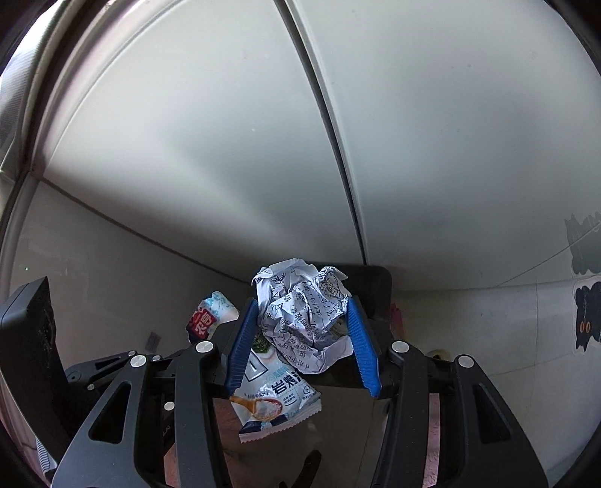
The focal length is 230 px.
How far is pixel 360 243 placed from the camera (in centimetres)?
28.5

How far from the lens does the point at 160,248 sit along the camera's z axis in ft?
1.312

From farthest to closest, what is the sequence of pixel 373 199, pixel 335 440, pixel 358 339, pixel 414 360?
pixel 335 440 → pixel 373 199 → pixel 358 339 → pixel 414 360

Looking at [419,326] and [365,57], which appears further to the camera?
[419,326]

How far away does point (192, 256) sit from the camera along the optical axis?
454 millimetres

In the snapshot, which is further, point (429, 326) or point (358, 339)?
point (429, 326)

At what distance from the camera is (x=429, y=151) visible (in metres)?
0.118

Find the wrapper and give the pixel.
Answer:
(274, 394)

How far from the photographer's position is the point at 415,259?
1.051 ft

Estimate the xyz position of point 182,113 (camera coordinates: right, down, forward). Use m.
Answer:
(-0.070, -0.080, 0.108)

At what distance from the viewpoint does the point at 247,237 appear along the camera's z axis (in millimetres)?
309

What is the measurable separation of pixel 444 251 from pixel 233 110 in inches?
11.80

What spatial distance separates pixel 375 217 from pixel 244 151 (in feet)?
0.440

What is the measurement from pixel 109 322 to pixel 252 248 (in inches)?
11.47

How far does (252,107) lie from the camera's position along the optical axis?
0.107 meters

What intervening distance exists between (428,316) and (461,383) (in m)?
0.641

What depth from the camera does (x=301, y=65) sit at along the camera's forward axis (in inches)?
3.18

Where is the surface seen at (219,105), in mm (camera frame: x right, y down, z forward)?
(-45, -79, 105)
